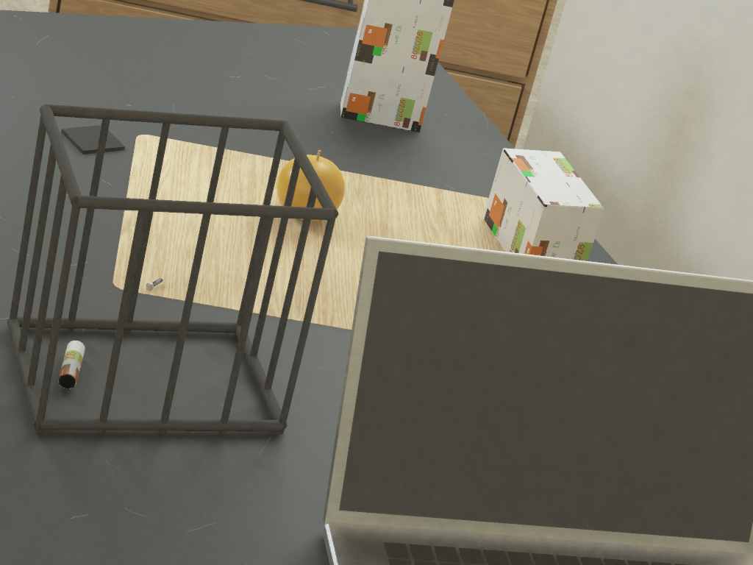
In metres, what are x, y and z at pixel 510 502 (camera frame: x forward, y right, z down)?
(1.451, 0.100, 0.164)

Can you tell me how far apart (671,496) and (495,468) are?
143mm

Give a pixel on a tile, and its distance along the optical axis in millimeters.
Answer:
(90, 139), 1877 millimeters

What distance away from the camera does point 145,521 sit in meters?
1.392

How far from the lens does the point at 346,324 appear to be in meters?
1.692

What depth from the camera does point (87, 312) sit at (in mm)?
1616

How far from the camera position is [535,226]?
181.5 centimetres

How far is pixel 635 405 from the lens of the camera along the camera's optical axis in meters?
1.459

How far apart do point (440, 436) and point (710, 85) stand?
826 mm

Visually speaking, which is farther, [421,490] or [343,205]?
[343,205]

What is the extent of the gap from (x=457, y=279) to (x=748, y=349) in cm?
23.7

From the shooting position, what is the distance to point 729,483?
149.0cm

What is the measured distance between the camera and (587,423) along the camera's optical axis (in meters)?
1.453

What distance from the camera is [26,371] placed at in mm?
1503

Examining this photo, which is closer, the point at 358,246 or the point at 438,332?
the point at 438,332

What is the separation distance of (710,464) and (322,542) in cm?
30.5

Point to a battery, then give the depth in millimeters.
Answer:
(71, 365), 1517 millimeters

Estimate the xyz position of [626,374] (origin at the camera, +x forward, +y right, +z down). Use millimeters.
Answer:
(1452, 186, 68)

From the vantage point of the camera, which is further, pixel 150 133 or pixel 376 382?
pixel 150 133
